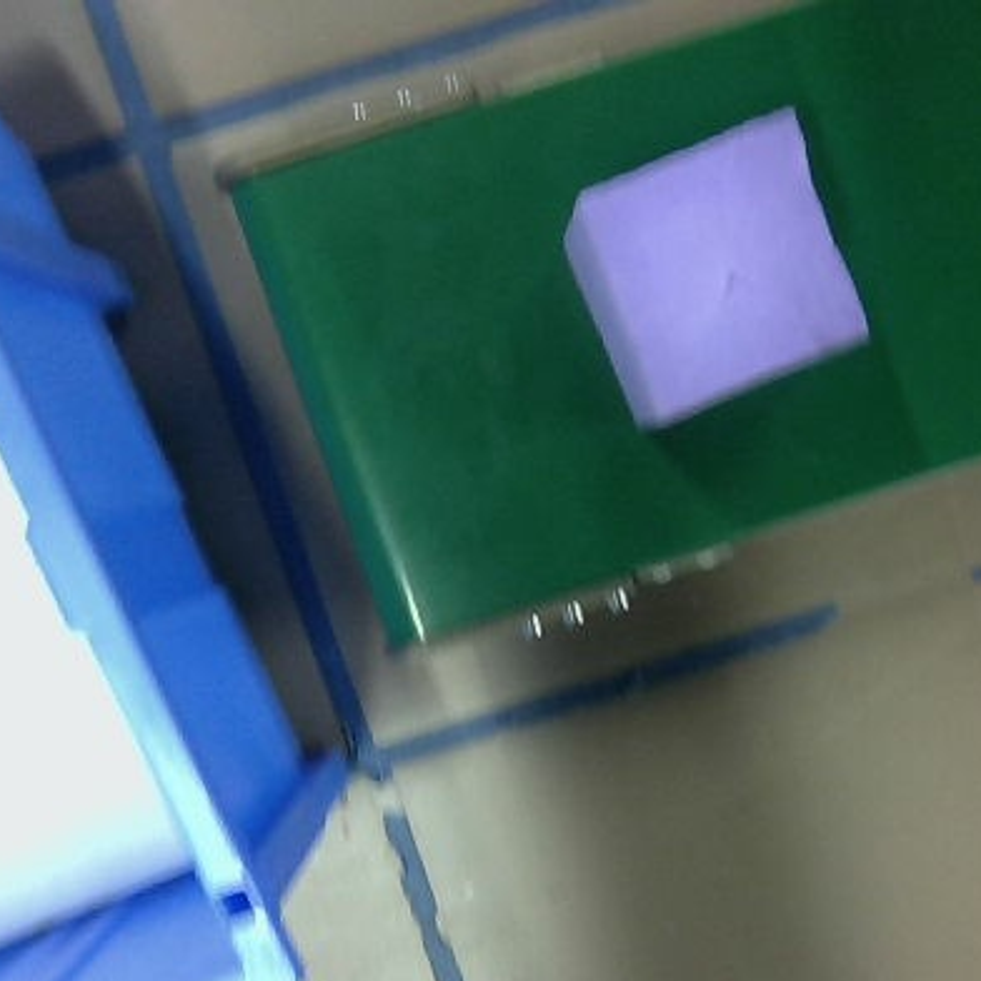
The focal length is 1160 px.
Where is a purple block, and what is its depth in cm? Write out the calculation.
Location: (716, 266)
Endpoints: (593, 322), (826, 225)
Span in pixels = sqrt((826 - 593)^2 + (322 - 225)^2) = 252 px
True span ≈ 7.2 cm
Depth = focal length * true span / span in pixels = 1160 * 7.2 / 252 = 33.1 cm
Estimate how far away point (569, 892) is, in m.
0.447
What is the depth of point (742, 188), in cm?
32.4
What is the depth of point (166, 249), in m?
0.408
